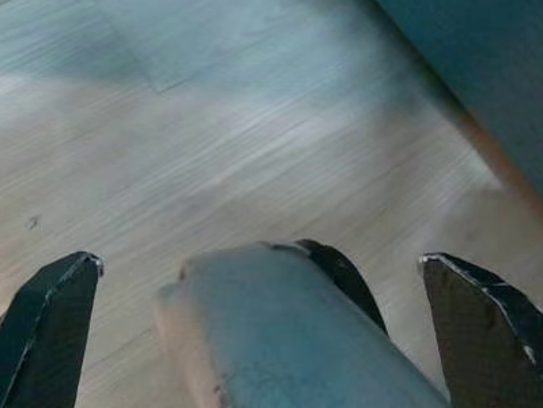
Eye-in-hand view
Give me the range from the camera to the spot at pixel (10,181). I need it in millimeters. 464 mm.
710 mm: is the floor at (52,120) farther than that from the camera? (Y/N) N.
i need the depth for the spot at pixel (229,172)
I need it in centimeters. 50.9 cm.
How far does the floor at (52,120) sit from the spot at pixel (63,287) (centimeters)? 44.3 cm.
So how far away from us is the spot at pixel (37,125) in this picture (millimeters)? 485 mm.
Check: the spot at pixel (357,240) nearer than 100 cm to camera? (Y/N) Y.
